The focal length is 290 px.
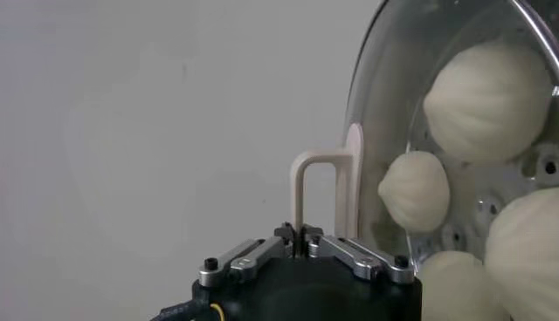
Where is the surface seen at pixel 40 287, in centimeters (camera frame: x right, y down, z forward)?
(-44.9, 23.1, 52.8)

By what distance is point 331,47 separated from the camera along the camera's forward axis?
0.479 metres

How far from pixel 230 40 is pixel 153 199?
0.999 feet

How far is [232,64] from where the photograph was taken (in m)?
0.480

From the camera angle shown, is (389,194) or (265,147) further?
(265,147)

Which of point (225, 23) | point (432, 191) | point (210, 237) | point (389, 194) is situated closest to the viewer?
point (432, 191)

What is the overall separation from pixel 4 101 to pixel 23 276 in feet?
1.043

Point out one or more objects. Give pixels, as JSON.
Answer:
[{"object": "steel-rimmed glass lid", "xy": [367, 113]}]

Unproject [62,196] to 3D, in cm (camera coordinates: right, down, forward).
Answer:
(-39.3, 6.0, 50.7)

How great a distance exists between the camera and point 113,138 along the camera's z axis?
0.495 meters

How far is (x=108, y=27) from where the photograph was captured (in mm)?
472

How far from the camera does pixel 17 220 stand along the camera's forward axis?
0.514 meters

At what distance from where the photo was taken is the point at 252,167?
1.645 ft

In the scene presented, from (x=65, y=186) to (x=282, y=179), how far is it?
38.5 centimetres

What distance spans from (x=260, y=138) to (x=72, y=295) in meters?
0.460

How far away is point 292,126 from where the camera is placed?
49.4 cm

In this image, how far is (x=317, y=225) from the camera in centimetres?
51.9

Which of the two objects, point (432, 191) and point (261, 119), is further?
point (261, 119)
